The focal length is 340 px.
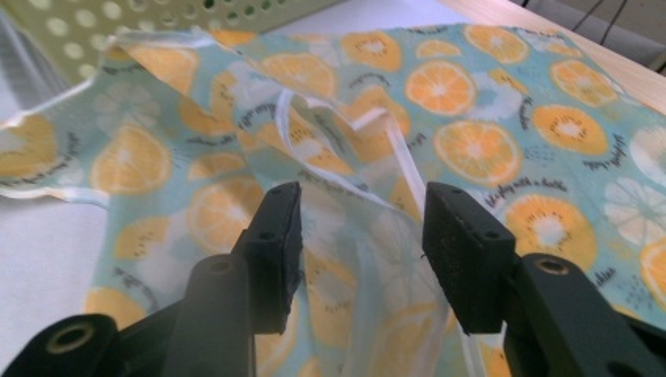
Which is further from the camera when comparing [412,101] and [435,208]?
[412,101]

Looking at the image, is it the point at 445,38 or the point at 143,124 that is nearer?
the point at 143,124

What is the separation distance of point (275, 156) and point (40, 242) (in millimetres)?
125

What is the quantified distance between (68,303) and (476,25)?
0.327 metres

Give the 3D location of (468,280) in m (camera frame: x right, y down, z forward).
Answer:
(0.030, 0.020, 0.076)

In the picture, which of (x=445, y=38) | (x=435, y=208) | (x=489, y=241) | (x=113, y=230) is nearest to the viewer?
(x=489, y=241)

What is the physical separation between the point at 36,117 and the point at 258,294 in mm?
186

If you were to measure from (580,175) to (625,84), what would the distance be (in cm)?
16.6

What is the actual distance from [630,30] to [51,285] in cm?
158.8

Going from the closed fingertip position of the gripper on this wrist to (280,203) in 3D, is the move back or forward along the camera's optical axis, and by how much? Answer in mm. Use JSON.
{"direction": "back", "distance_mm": 21}

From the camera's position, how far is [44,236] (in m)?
0.172

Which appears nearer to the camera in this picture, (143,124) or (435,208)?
(435,208)

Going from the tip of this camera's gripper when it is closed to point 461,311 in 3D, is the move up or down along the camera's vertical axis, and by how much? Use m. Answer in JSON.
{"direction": "down", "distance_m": 0.022}

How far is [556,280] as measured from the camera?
0.062 meters

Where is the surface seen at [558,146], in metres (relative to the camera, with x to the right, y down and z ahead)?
(0.139, -0.025, 0.209)

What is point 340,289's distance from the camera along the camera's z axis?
15.7 cm

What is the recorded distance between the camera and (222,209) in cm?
18.0

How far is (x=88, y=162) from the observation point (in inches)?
7.51

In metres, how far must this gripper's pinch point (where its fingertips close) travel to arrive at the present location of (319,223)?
0.061

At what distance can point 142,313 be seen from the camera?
14.4 cm

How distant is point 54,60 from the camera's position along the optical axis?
0.658ft

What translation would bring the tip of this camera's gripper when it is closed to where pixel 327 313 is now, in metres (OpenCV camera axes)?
(-0.011, 0.049, 0.040)

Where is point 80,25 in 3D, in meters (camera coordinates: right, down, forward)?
(-0.144, -0.093, 0.194)

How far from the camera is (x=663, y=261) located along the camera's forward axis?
6.67 inches

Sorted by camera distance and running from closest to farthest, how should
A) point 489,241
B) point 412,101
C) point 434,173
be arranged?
1. point 489,241
2. point 434,173
3. point 412,101

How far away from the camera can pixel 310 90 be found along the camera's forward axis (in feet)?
0.756

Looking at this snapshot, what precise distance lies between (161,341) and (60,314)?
0.428 feet
